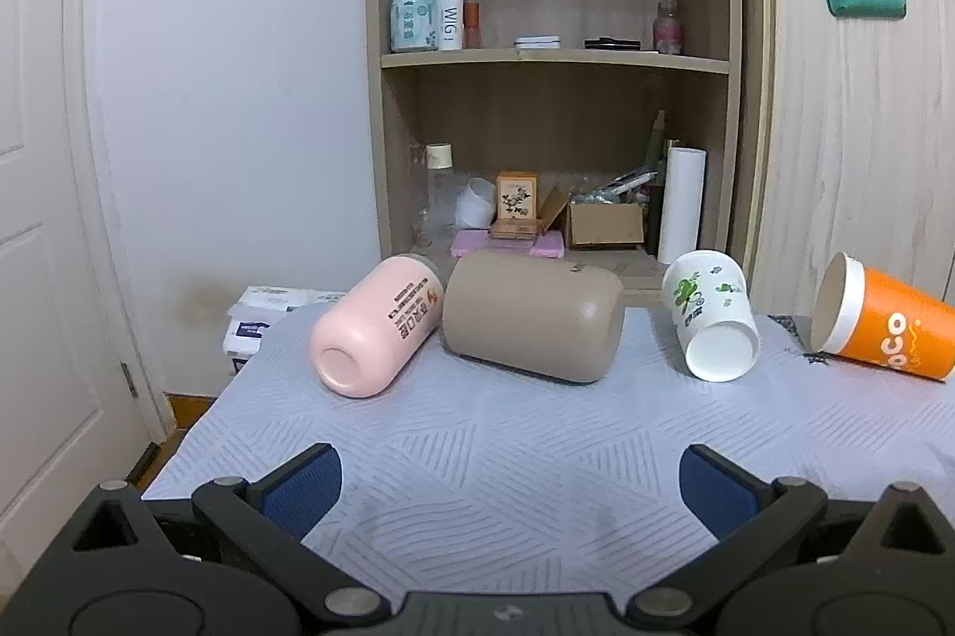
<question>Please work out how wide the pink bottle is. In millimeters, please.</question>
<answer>57 mm.</answer>
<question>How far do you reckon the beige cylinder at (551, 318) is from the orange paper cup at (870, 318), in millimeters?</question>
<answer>241 mm.</answer>
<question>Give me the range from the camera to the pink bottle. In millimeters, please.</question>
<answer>304 mm.</answer>
